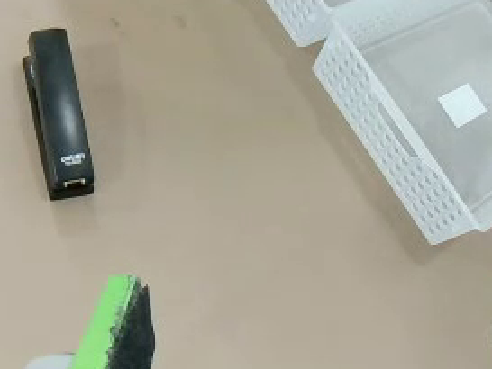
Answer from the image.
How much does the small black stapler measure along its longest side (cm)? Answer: 11.8
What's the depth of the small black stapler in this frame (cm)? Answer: 42.6
